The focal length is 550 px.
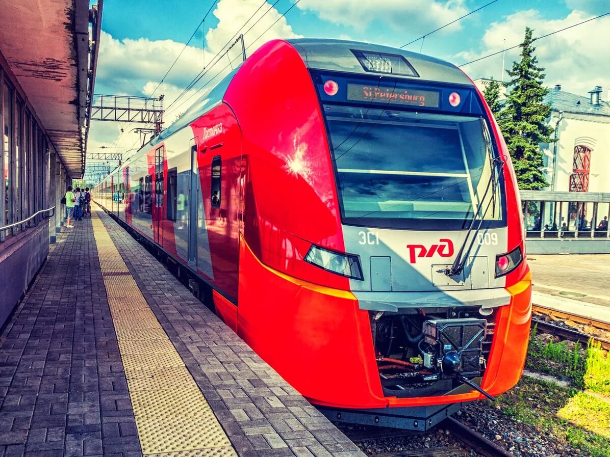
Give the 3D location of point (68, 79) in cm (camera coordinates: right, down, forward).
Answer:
(-363, -229, 850)

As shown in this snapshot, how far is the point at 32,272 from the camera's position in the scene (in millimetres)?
8871

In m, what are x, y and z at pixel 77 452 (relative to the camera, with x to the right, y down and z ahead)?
(-1.28, 1.26, 3.13)

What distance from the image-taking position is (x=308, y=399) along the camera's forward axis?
433cm

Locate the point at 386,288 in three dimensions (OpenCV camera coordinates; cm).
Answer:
(63, 47, 430)

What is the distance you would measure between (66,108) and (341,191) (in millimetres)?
8571

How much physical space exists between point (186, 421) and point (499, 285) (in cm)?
271

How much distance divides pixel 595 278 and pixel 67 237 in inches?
667

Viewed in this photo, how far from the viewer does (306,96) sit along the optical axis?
468cm

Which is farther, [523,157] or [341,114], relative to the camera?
[523,157]

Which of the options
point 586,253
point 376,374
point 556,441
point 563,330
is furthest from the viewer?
point 586,253

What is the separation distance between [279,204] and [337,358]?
137 cm

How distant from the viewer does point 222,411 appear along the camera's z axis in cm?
378

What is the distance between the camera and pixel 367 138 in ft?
15.5

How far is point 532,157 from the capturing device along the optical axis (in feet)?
94.5

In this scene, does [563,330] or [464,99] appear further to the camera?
[563,330]

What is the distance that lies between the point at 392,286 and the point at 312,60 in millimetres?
2043

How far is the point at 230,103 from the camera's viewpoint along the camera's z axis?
5.84 metres

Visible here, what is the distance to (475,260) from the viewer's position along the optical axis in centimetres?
456

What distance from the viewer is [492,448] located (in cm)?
438

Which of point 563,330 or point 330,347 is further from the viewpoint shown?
point 563,330

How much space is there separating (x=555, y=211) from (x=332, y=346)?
74.6ft

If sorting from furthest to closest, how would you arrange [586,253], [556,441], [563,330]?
[586,253] → [563,330] → [556,441]
